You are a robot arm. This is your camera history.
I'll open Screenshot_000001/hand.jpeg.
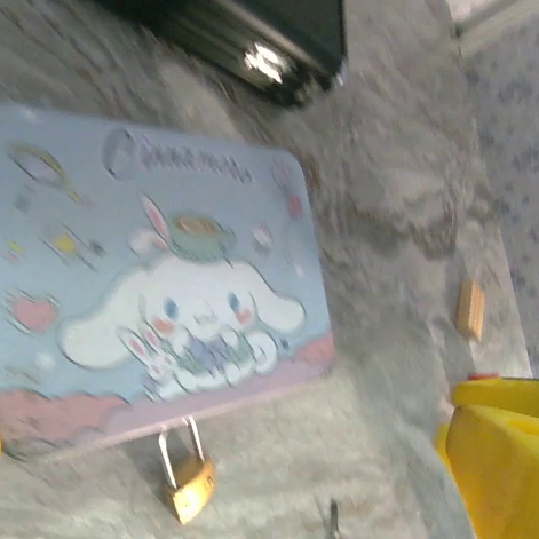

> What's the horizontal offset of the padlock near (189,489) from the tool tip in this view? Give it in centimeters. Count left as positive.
+1.5
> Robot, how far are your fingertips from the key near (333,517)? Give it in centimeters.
28.4
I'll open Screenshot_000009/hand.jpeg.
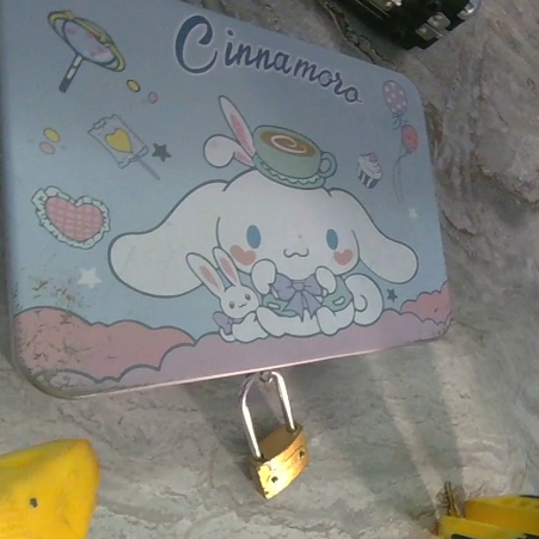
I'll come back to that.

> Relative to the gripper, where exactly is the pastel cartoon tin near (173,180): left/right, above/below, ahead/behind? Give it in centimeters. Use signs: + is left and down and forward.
+5.0, -3.8, +8.1
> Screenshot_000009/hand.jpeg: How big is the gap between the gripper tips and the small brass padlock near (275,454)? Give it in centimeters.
13.1
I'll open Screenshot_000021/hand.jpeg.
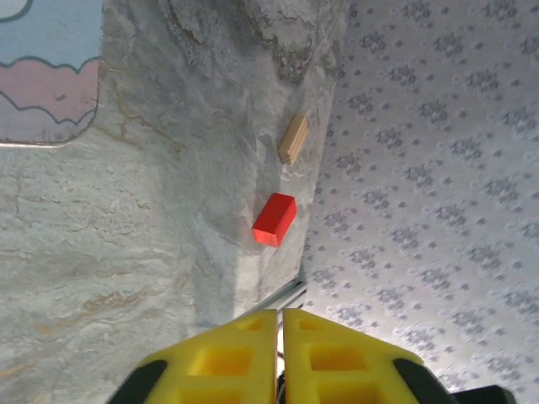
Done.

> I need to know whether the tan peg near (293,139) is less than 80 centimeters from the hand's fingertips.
yes
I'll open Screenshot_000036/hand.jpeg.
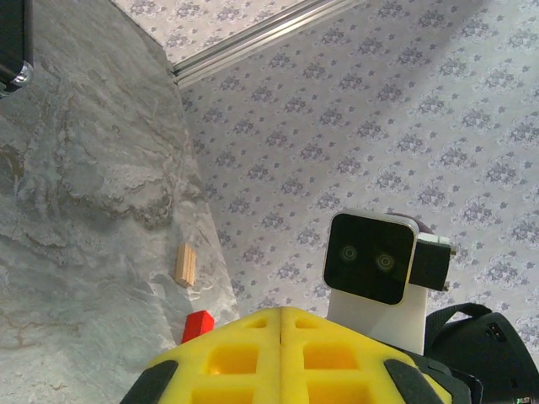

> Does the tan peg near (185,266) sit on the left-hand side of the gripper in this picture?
yes
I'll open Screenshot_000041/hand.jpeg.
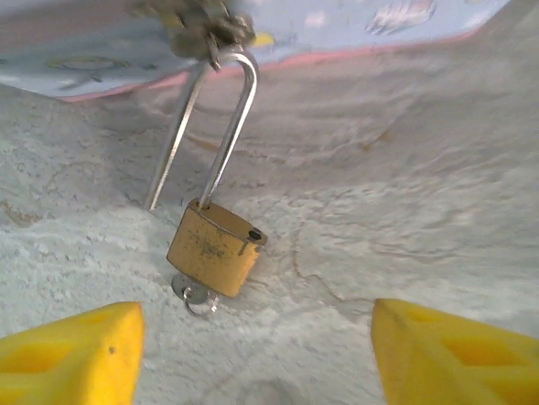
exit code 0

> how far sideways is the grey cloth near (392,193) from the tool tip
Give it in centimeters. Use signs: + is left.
-4.8
